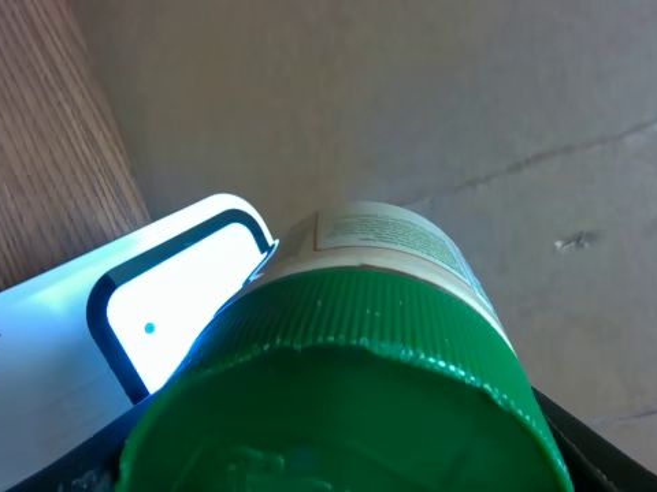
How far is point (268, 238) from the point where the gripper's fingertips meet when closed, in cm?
12.2

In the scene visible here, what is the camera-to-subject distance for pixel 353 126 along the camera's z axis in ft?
0.801

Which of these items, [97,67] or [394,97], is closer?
[394,97]

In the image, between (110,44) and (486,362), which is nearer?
(486,362)

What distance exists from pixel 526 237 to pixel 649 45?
10.2 centimetres

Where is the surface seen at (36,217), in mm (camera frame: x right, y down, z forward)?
(-130, -12, 204)

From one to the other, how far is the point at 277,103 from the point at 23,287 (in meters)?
0.168

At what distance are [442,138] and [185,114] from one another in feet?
0.518

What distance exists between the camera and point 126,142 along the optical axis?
273 millimetres

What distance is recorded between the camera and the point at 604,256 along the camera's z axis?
8.36 inches

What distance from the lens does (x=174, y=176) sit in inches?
11.35

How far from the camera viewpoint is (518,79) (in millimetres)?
213

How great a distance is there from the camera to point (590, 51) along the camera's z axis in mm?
200

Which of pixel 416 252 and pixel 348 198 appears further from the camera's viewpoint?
pixel 348 198

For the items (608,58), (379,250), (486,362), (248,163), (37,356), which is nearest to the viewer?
(486,362)

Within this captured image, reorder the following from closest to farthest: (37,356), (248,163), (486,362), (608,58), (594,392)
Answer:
(486,362) < (37,356) < (608,58) < (594,392) < (248,163)

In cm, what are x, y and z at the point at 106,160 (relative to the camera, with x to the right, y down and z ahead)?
(-12.4, -4.8, 25.4)

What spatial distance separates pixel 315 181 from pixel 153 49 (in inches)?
5.24

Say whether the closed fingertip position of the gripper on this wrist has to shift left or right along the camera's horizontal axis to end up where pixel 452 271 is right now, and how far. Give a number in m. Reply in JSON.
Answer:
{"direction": "right", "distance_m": 0.020}

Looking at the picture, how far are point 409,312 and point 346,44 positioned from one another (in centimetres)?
21.3

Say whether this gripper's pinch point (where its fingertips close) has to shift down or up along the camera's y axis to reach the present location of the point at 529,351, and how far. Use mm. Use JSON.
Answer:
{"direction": "down", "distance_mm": 22}

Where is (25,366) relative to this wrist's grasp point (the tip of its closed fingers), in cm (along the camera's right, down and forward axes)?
(-9.3, 0.1, 3.8)

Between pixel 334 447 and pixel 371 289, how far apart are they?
0.074 ft

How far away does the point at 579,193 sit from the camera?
0.695 feet

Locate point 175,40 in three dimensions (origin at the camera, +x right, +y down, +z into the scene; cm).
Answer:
(-9.2, -12.5, 27.3)

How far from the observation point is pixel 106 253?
0.148 meters

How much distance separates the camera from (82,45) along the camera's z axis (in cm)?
26.4
